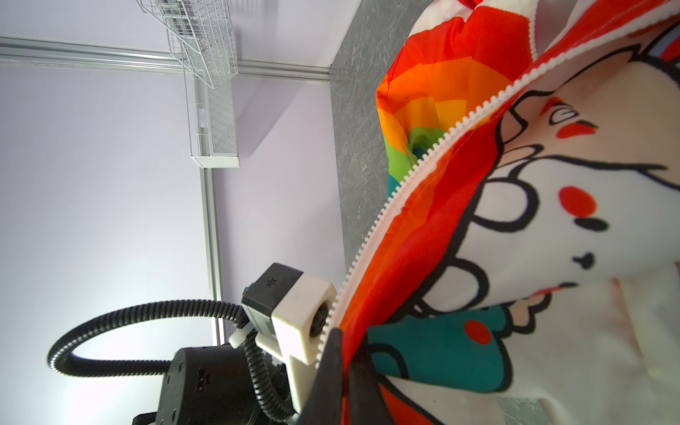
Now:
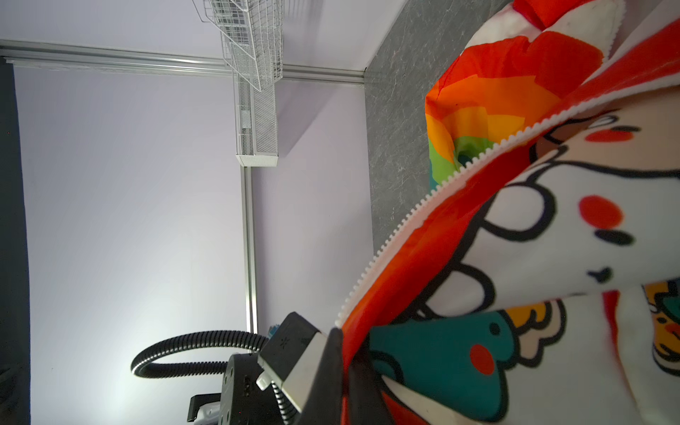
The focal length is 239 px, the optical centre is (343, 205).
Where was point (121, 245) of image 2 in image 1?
[64, 258]
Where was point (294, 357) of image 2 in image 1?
moved
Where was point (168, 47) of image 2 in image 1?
[110, 40]
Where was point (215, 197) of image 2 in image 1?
[172, 202]
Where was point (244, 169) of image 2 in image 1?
[204, 171]
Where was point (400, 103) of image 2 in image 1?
[361, 101]
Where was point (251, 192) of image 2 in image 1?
[213, 195]
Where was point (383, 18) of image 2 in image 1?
[342, 13]
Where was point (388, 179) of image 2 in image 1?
[353, 177]
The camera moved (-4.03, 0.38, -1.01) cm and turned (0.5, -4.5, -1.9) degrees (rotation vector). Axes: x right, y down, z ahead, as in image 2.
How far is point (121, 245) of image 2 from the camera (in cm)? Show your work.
In image 1: (64, 258)
Lens distortion: small
Corrected for the turn = (64, 258) rotated by (-0.5, 4.5, 1.9) degrees = (103, 248)
Shift in x = 103 − 121 = -18 px
Pixels from centre = 103 − 343 = -240 px
Depth = (focal length × move right − pixels from centre × move ahead) / shift = (239 × (-4.03) − (-240) × (-1.01)) / (-18) = (-963.17 − 242.4) / (-18) = -1205.57 / (-18) = 67.0 cm
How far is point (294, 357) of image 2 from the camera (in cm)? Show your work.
In image 1: it moved, so can't triangulate
Depth ≈ 12.5 cm
